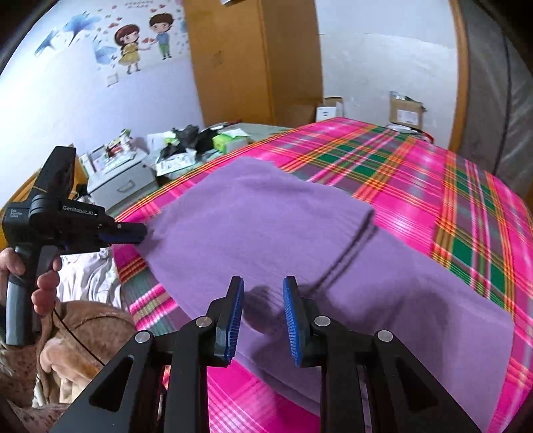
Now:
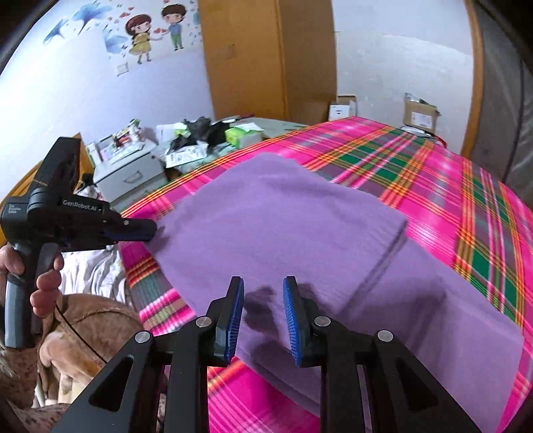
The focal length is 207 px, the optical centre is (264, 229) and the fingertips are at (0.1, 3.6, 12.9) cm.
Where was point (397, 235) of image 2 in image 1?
[363, 224]
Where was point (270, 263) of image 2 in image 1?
[255, 262]
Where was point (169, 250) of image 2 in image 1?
[159, 253]
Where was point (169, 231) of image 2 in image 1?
[158, 234]
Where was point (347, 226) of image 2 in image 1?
[321, 221]
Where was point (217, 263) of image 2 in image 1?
[204, 263]
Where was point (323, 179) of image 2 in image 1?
[299, 178]
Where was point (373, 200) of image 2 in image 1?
[345, 194]
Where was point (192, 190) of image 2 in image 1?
[177, 195]
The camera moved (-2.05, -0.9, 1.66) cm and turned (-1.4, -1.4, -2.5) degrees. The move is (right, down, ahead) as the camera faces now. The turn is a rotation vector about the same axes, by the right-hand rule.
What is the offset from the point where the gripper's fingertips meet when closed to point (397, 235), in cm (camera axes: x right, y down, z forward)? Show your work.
In image 1: (363, 224)
Lens distortion: too large to triangulate
Estimated depth ≈ 14.5 cm
Right of the camera ≈ 11.0 cm
Down from the camera ≈ 0.5 cm
From the fingertips = (right, down, depth) - fingertips = (11.0, 0.5, 14.5) - (0.1, 3.6, 12.9) = (10.9, -3.1, 1.6) cm
Would the fingertips close on that exact spot? no
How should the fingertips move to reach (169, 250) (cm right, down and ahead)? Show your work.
In image 1: (159, 253)
Lens distortion: too large to triangulate
Estimated depth ≈ 20.5 cm
Right of the camera ≈ -10.3 cm
Down from the camera ≈ 2.3 cm
From the fingertips = (right, down, depth) - fingertips = (-10.3, 2.3, 20.5) - (0.1, 3.6, 12.9) = (-10.4, -1.3, 7.6) cm
Would the fingertips close on that exact spot? no
